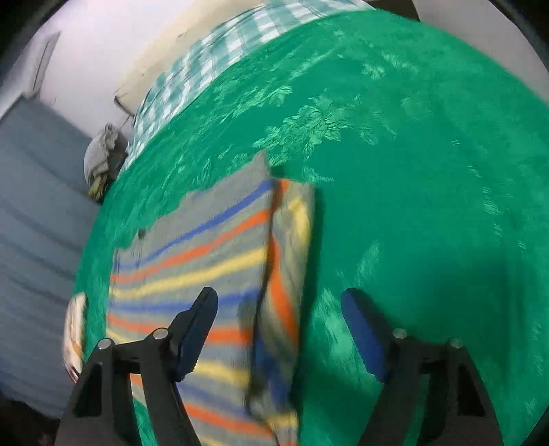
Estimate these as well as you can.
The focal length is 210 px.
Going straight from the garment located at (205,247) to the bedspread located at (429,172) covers 0.196 metres.
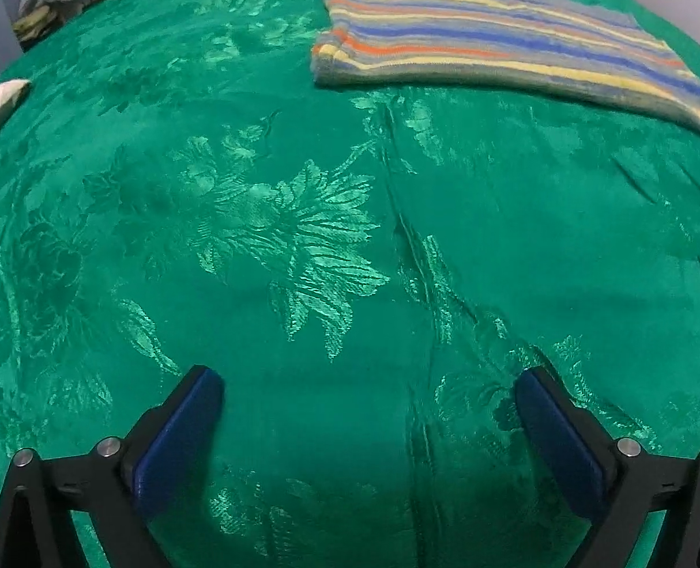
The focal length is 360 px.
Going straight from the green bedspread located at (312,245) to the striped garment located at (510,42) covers 0.229 metres.
